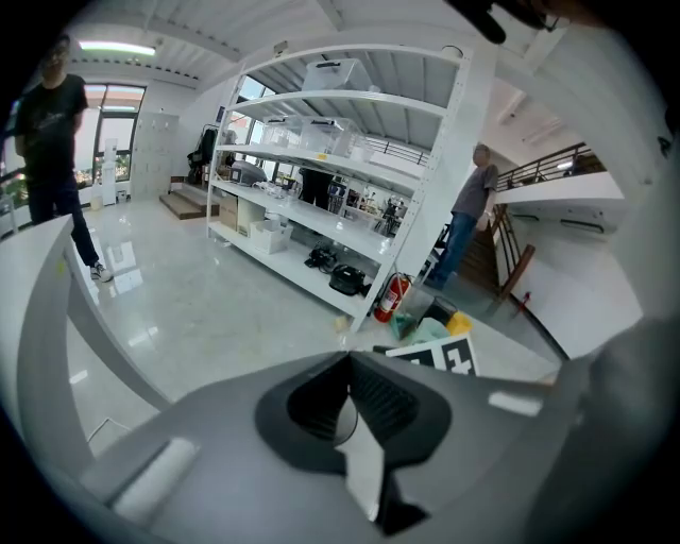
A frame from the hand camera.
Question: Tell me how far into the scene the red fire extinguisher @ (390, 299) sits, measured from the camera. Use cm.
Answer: Looks like 117.6 cm.

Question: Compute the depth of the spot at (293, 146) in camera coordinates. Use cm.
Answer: It's 97.0 cm away.

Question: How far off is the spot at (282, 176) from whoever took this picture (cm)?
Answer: 576.5 cm.

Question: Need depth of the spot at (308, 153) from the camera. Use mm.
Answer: Around 806 mm.

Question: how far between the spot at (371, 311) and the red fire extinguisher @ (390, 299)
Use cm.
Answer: About 23.2 cm apart.

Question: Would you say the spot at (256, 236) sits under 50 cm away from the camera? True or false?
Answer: False.

